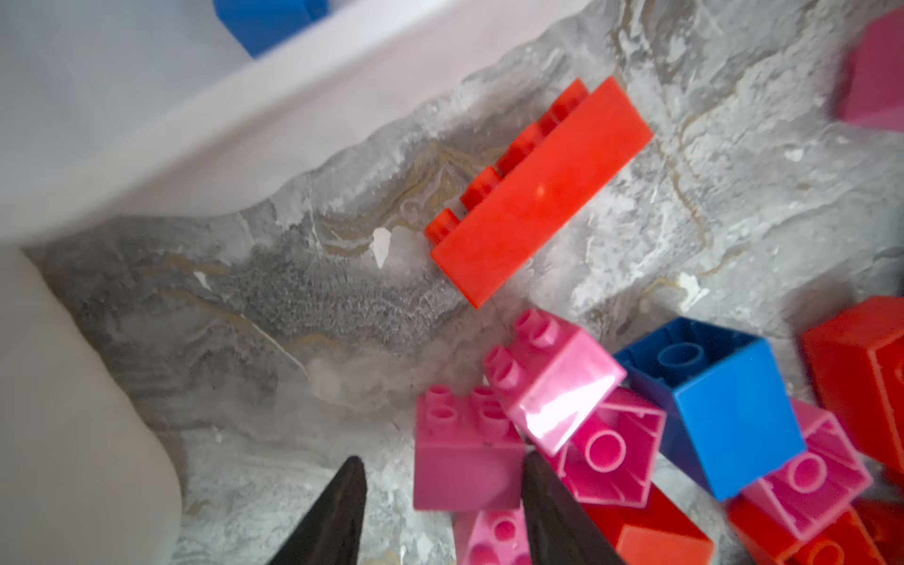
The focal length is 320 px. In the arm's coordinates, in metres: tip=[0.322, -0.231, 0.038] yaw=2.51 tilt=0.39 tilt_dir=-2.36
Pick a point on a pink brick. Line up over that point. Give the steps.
Pink brick: pixel (465, 459)
Spot straight below the gripper: (439, 474)
Offset right in the image ≈ 0.007 m
Offset up in the image ≈ 0.008 m
Image right, in the arm's axes = (cos(yaw), sin(yaw)) = (cos(2.51), sin(2.51)) = (-0.807, 0.590)
Image up, in the arm's axes = (-sin(yaw), cos(yaw)) = (-0.590, -0.807)
Move = offset right · image right + offset up · image up = 0.007 · (-0.807, 0.590) + 0.008 · (-0.590, -0.807) = (-0.010, -0.002) m
New position = tip + move = (0.322, -0.231) + (-0.010, -0.002) = (0.312, -0.233) m
Distance to move = √((-0.010)² + (-0.002)²) = 0.010 m
Already lined up (within 0.02 m)? 0.010 < 0.02, so yes
